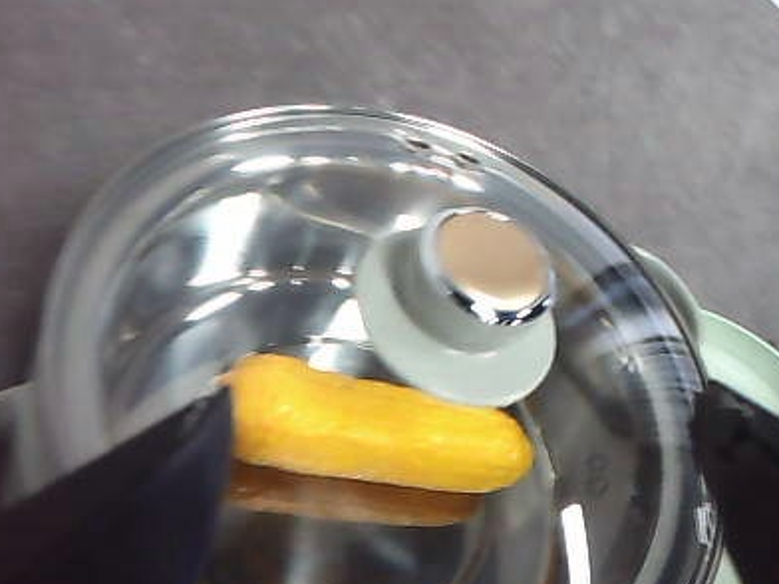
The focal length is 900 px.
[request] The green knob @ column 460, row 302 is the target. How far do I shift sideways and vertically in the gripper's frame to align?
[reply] left by 0.2 cm, then down by 4.0 cm
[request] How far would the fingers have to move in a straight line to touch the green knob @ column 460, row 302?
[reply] 13.0 cm
